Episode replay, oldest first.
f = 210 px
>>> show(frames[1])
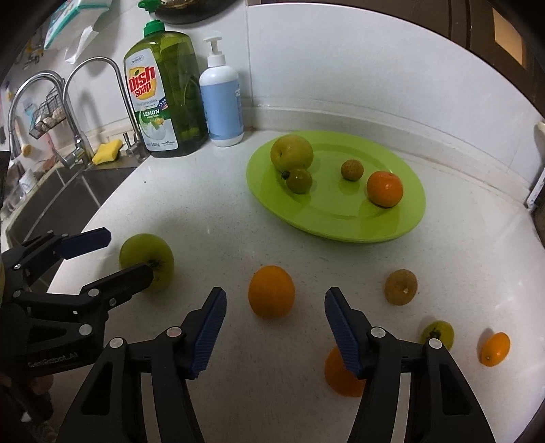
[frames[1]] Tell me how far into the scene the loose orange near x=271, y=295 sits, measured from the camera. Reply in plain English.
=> The distance between the lens and the loose orange near x=271, y=295 is 132 millimeters.
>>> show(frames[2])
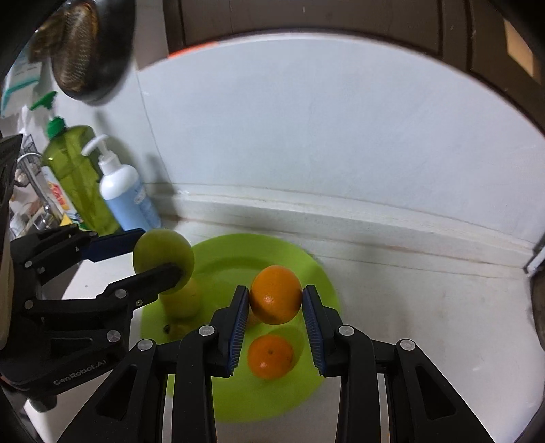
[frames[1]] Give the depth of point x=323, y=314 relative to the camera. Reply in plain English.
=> The distance between the camera and point x=323, y=314 comes out to 148 millimeters.
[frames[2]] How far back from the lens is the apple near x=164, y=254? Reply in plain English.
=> The apple near x=164, y=254 is at a depth of 132 millimeters.
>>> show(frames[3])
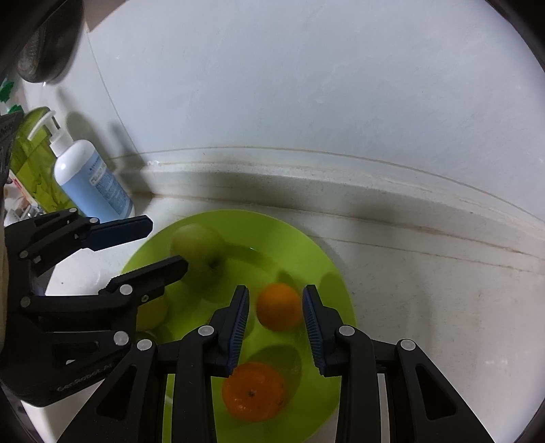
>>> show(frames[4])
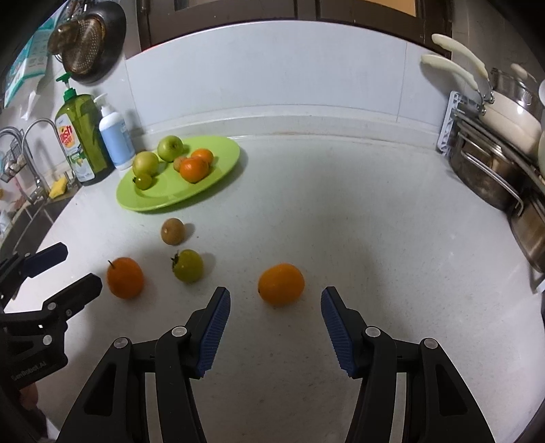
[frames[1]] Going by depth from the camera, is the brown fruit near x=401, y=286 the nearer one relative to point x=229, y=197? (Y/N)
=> Y
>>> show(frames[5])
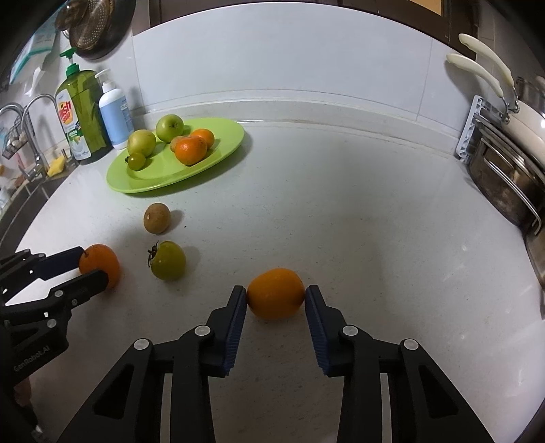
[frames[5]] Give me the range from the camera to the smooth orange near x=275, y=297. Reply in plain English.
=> The camera sees the smooth orange near x=275, y=297 at a depth of 114 millimeters.
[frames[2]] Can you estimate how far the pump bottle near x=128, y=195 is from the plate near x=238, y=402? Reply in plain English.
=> From the plate near x=238, y=402 to the pump bottle near x=128, y=195 it is 265 millimeters.
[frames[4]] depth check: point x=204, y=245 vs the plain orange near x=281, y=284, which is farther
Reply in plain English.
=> Given point x=204, y=245 and the plain orange near x=281, y=284, the farther one from the lens is point x=204, y=245.
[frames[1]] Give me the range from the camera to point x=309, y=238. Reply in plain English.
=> The z-distance from the camera to point x=309, y=238 is 194 millimeters.
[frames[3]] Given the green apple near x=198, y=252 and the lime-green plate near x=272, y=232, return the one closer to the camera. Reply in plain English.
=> Comparing the green apple near x=198, y=252 with the lime-green plate near x=272, y=232, the nearer to the camera is the green apple.
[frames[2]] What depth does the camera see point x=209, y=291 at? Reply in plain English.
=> The distance from the camera to point x=209, y=291 is 235 millimeters.
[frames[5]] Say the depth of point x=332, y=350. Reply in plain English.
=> In camera coordinates, point x=332, y=350 has a depth of 69 millimeters.
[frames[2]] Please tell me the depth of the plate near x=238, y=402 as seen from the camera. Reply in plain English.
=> In camera coordinates, the plate near x=238, y=402 has a depth of 144 millimeters.
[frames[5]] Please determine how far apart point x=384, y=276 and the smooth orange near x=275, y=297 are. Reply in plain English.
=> The distance of point x=384, y=276 from the smooth orange near x=275, y=297 is about 96 millimeters.
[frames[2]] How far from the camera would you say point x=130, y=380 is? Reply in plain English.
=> Point x=130, y=380 appears at a camera distance of 45 millimeters.
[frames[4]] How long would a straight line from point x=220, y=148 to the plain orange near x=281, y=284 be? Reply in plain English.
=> The direct distance between point x=220, y=148 and the plain orange near x=281, y=284 works out to 288 millimeters.
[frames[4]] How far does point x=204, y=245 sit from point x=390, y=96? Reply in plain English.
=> Point x=204, y=245 lies at a distance from point x=390, y=96 of about 451 millimeters.
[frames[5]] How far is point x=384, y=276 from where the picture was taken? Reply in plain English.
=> The estimated depth of point x=384, y=276 from the camera is 152 millimeters.
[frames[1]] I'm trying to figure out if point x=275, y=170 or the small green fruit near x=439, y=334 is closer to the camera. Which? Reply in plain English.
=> Between the small green fruit near x=439, y=334 and point x=275, y=170, the nearer to the camera turns out to be the small green fruit near x=439, y=334.
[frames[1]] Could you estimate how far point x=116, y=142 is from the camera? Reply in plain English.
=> Point x=116, y=142 appears at a camera distance of 376 millimeters.
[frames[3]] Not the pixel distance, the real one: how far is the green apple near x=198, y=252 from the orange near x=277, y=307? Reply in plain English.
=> Going straight from the green apple near x=198, y=252 to the orange near x=277, y=307 covers 74 millimeters.
